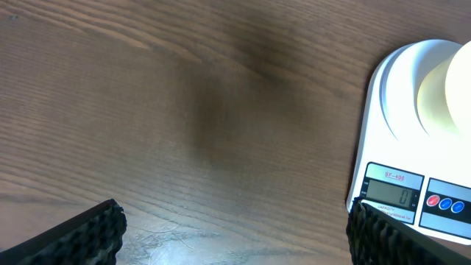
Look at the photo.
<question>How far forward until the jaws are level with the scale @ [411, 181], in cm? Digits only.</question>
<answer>13.9</answer>
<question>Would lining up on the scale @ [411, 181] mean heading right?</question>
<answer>Yes.</answer>
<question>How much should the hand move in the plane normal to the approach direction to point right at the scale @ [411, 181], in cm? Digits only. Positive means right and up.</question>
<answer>(19.0, -9.0)</answer>
